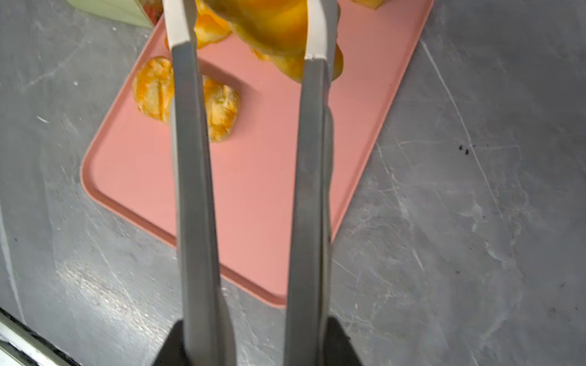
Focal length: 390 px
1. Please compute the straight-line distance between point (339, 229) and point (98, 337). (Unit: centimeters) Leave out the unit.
26.3
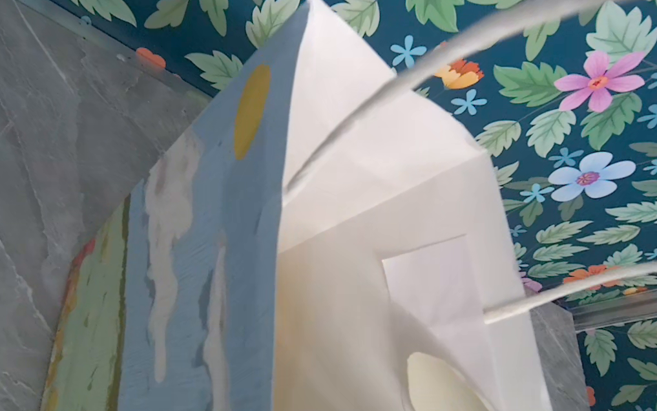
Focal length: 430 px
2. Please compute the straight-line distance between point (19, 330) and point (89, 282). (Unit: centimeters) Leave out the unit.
9.3
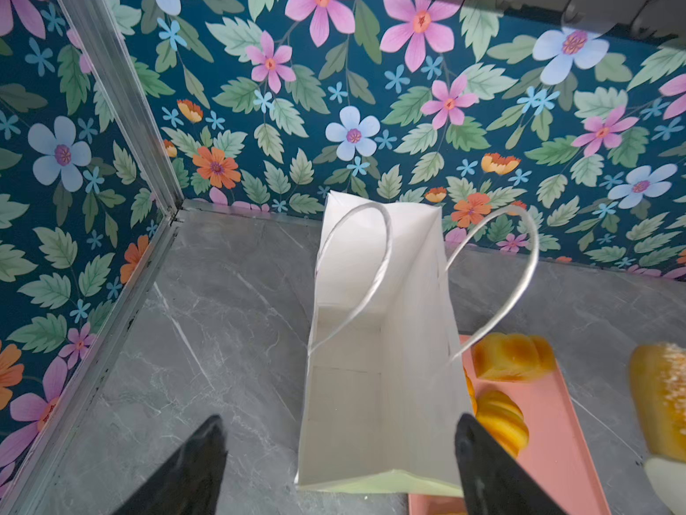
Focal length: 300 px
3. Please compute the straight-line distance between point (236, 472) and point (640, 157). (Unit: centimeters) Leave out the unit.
73.3
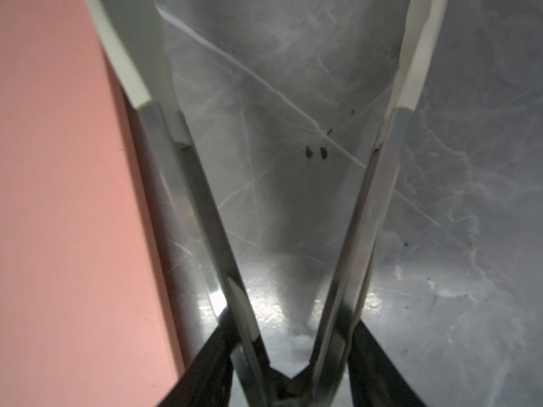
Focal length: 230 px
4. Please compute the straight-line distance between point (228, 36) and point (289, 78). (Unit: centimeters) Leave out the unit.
3.5
